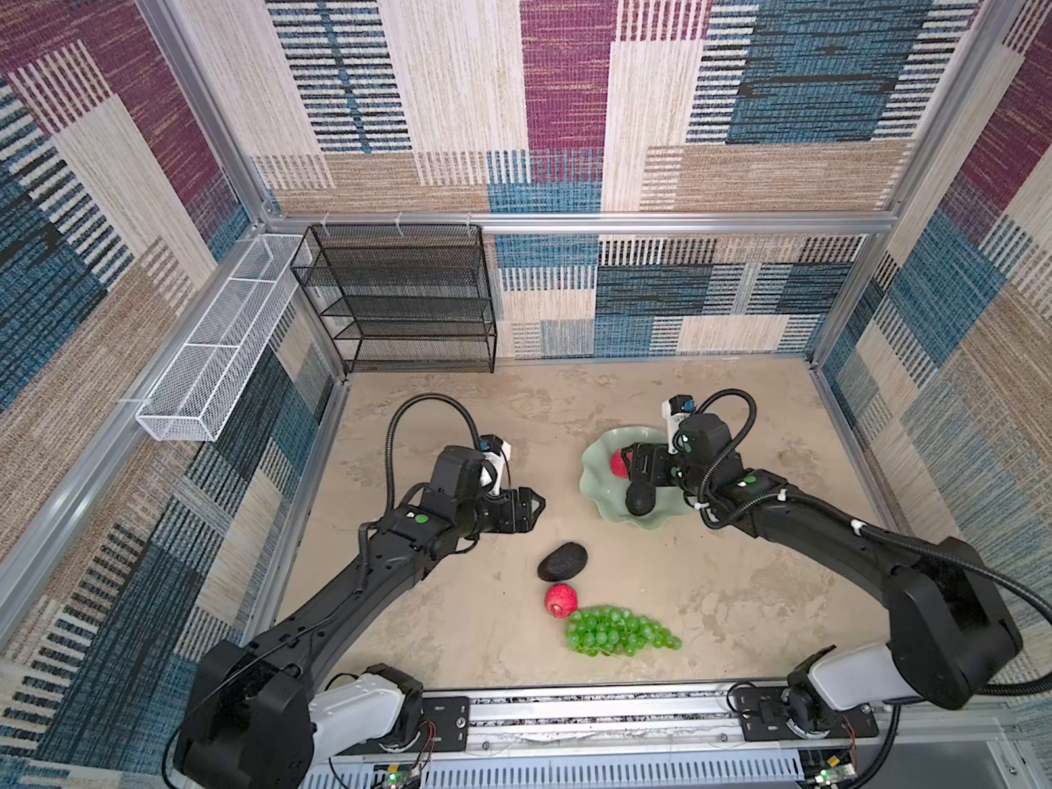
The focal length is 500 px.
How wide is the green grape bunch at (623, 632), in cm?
7.2
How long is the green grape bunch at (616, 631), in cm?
17.0
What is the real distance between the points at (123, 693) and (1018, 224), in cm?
137.7
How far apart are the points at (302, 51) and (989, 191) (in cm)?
106.5
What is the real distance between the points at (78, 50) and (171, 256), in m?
0.25
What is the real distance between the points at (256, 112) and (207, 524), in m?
0.68
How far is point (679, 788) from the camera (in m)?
0.71
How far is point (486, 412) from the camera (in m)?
1.15
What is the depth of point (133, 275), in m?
0.67
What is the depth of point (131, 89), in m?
0.67
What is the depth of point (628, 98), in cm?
81.2
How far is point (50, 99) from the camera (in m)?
0.56
